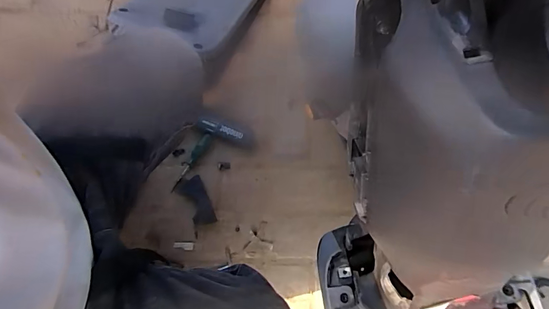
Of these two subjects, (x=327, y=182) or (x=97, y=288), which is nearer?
(x=97, y=288)

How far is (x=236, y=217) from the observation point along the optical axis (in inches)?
31.35

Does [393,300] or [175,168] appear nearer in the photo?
[393,300]

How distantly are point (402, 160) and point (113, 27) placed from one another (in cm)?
74.8

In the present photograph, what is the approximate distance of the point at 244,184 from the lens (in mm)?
816

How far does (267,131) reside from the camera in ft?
2.744

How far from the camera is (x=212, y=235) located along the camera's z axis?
2.564 feet

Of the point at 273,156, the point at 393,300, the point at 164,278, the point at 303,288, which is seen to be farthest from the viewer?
the point at 273,156

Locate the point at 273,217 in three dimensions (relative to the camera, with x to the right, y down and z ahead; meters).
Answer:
(-0.003, 0.131, 0.793)

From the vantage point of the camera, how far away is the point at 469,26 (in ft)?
0.590

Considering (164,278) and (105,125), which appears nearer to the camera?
(164,278)

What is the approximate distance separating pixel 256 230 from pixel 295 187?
0.123 m

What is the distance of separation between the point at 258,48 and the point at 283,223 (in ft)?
1.382

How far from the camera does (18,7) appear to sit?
3.097 feet

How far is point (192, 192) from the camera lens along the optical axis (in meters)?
0.809

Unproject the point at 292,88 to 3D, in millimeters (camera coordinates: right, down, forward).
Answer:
(41, -149, 860)

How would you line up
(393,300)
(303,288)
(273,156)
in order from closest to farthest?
1. (393,300)
2. (303,288)
3. (273,156)

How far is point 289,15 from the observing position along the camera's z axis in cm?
91.3

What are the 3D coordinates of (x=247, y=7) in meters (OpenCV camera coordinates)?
(-0.063, -0.349, 0.898)

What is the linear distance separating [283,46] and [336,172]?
1.059ft

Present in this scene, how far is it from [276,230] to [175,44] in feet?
1.516

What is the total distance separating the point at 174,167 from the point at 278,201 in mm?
237

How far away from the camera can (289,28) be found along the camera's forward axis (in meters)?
0.906
